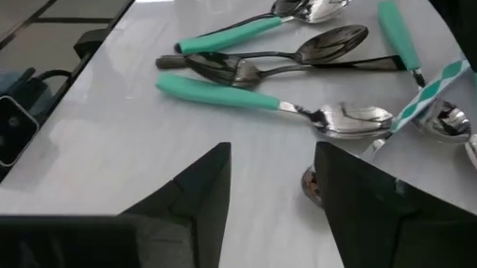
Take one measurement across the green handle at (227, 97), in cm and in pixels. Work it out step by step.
Actual span ≈ 10.8 cm
Edges: (157, 82), (277, 108)
Apparent span = √((277 − 157)² + (108 − 82)²) = 123 px
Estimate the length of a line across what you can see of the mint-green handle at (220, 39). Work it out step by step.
Actual span ≈ 10.7 cm
Edges: (181, 50), (280, 24)
Apparent span = √((280 − 181)² + (50 − 24)²) = 102 px
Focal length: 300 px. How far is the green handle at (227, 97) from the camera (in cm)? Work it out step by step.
Depth = focal length × actual span / apparent span = 300 × 10.8 / 123 = 26.3 cm
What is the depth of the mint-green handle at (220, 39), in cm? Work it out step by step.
Depth = focal length × actual span / apparent span = 300 × 10.7 / 102 = 31.5 cm
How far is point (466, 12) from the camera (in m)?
0.21
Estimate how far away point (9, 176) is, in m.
0.23
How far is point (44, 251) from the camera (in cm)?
3.6
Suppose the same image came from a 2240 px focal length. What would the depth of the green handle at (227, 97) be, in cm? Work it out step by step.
Depth = focal length × actual span / apparent span = 2240 × 10.8 / 123 = 196.7 cm
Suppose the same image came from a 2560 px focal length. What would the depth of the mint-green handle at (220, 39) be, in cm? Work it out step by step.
Depth = focal length × actual span / apparent span = 2560 × 10.7 / 102 = 268.5 cm
